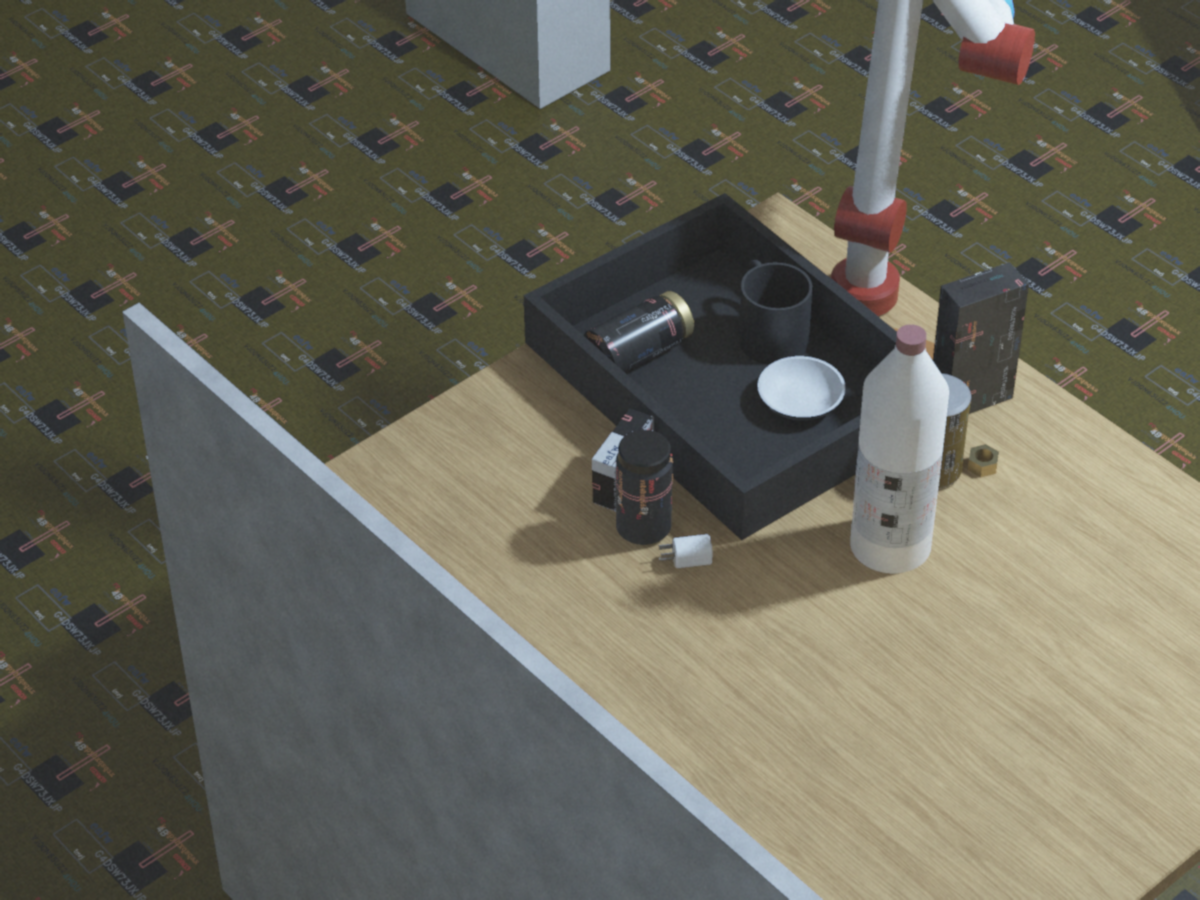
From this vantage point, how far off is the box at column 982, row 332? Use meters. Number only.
3.07

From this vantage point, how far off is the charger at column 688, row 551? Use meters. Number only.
2.98

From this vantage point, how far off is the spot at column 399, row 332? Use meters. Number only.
4.18

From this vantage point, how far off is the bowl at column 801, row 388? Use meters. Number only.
3.18

